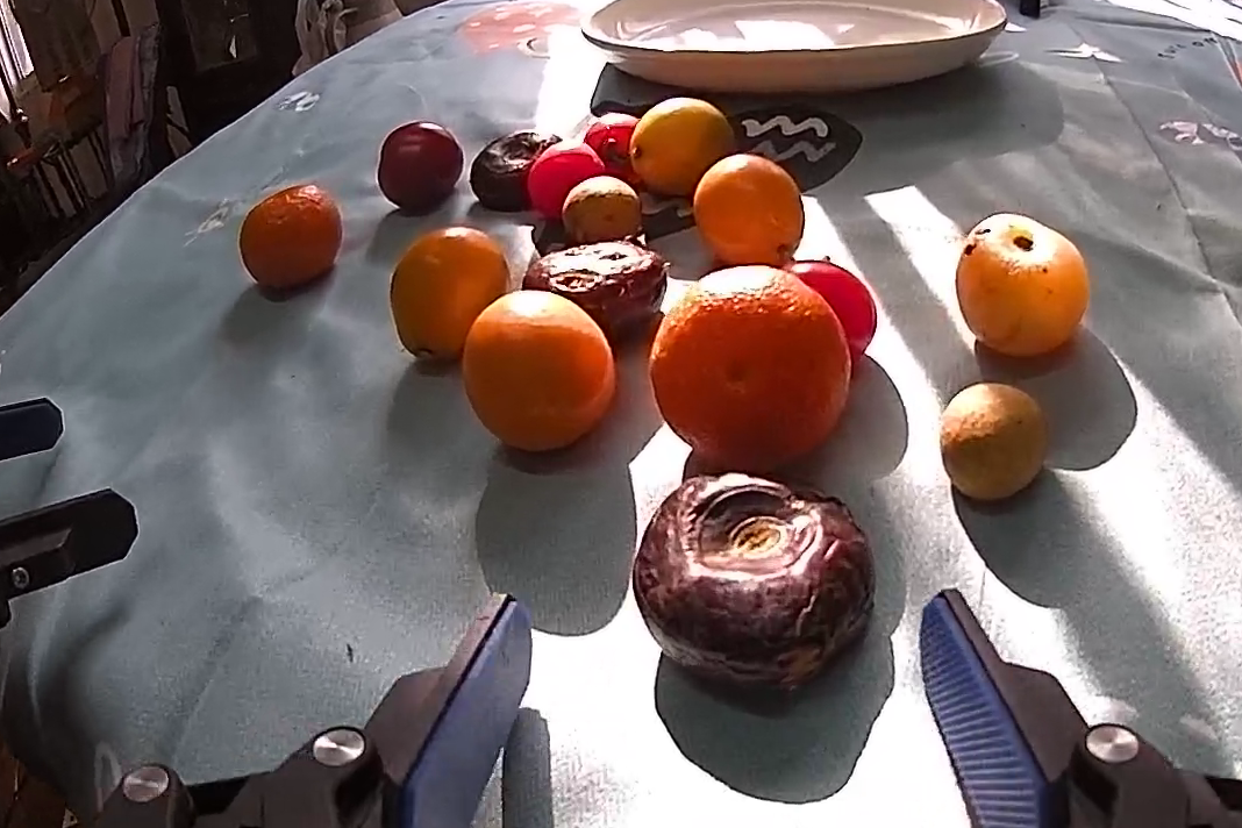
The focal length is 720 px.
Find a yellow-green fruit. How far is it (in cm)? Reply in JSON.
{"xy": [991, 425], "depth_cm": 14.5}
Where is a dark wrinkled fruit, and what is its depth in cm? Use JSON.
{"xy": [751, 577], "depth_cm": 11.9}
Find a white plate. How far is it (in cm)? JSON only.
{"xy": [809, 26], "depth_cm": 42.6}
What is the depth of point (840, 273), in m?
0.18
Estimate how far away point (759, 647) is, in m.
0.11
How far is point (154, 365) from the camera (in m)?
0.23
